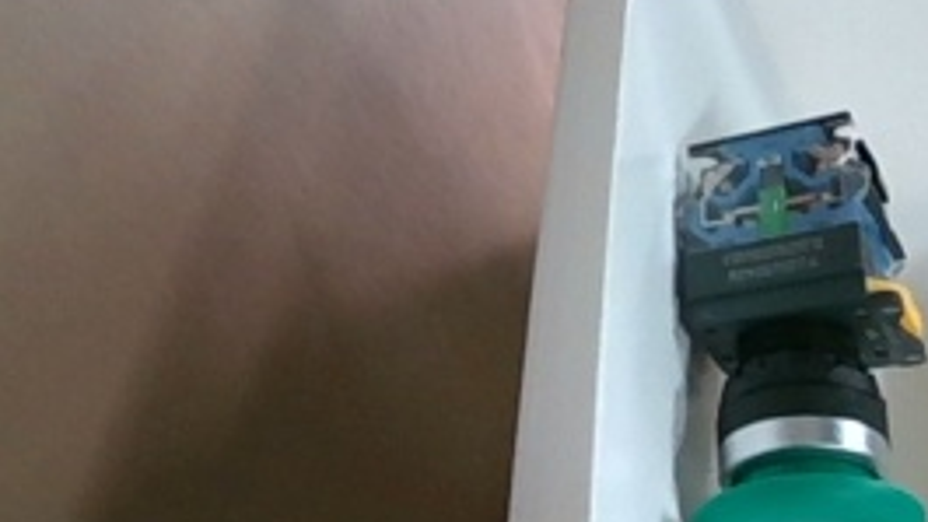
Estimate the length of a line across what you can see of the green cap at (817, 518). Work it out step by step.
True size ≈ 3.8 cm
Edges: (695, 518), (926, 518)
Size in the image = 926 − 695 = 231 px
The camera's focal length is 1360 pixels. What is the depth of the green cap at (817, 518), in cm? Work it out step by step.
Distance from the camera = focal length × true size / size in the image = 1360 × 3.8 / 231 = 22.4 cm
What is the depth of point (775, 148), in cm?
26.2
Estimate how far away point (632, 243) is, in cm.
23.6
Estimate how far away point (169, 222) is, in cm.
23.9
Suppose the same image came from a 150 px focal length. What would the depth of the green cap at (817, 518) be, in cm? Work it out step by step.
Distance from the camera = focal length × true size / size in the image = 150 × 3.8 / 231 = 2.5 cm
